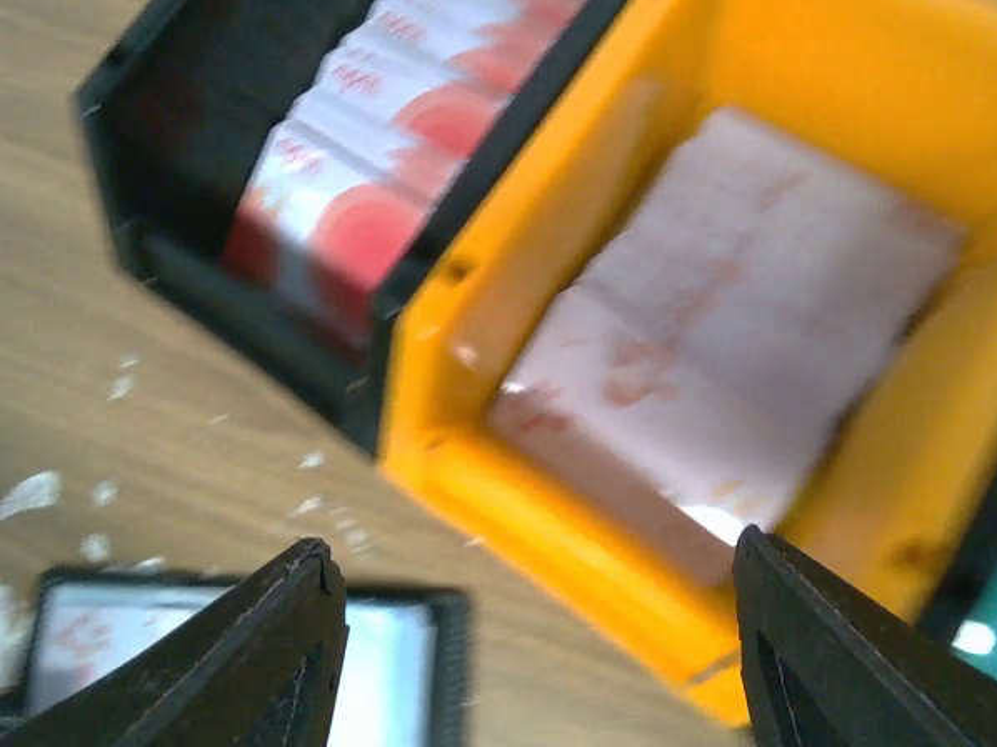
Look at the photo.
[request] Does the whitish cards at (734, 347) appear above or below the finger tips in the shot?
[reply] above
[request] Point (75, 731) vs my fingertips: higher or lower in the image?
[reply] lower
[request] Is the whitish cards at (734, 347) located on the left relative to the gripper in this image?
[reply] no
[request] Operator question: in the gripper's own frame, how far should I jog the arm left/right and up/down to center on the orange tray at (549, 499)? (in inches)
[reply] right by 0.1 in, then down by 1.6 in
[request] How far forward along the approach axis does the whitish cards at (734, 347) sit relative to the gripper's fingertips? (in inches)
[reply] 4.1 in
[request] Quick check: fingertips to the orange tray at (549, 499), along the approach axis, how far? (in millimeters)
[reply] 67 mm
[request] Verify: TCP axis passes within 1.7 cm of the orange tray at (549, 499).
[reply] no
